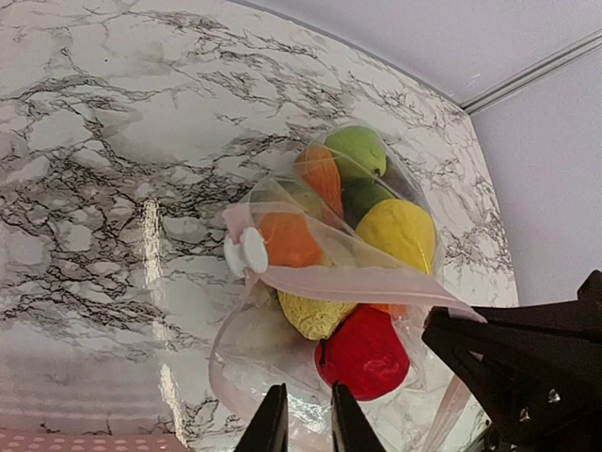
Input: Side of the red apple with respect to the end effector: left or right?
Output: right
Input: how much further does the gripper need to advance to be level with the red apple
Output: about 10.1cm
